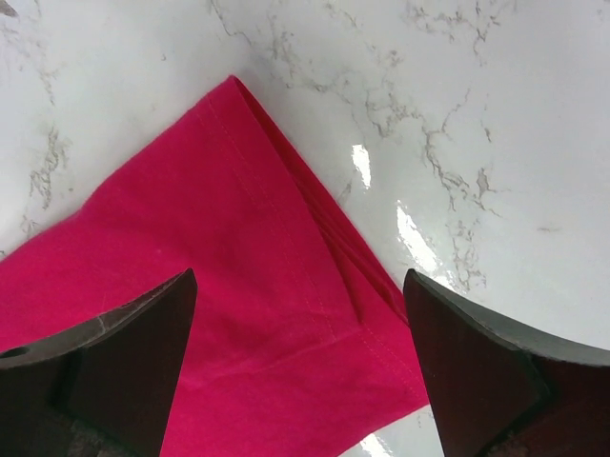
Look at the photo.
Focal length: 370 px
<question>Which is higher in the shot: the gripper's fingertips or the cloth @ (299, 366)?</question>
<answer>the gripper's fingertips</answer>
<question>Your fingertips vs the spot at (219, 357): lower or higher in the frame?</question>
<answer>higher</answer>
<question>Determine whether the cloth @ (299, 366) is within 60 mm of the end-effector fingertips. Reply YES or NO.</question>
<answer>NO</answer>
